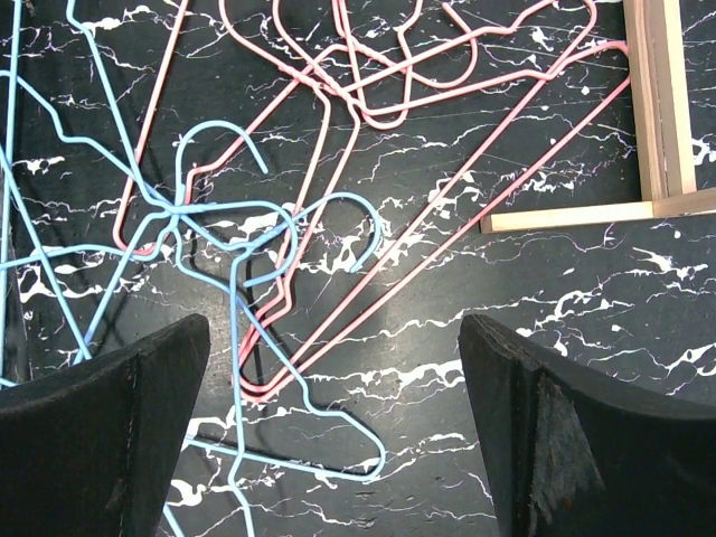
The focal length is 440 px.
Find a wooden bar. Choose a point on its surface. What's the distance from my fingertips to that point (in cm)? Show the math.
Where the fingertips would meet: at (334, 322), depth: about 14.9 cm
Wooden bar: at (548, 218), depth: about 31.9 cm
Ahead = object depth - fingertip depth = 31.9 - 14.9 = 17.0 cm
Right of the fingertips: about 14.6 cm
Down from the fingertips: about -5.6 cm
Straight-line distance = sqrt(ahead^2 + right^2 + down^2) = sqrt(17.0^2 + 14.6^2 + (-5.6)^2) = 23.1 cm
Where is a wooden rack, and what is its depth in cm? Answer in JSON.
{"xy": [669, 195], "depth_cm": 31.7}
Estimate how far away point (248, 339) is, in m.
0.327
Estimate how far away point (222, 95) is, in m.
0.326
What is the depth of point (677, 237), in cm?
34.9
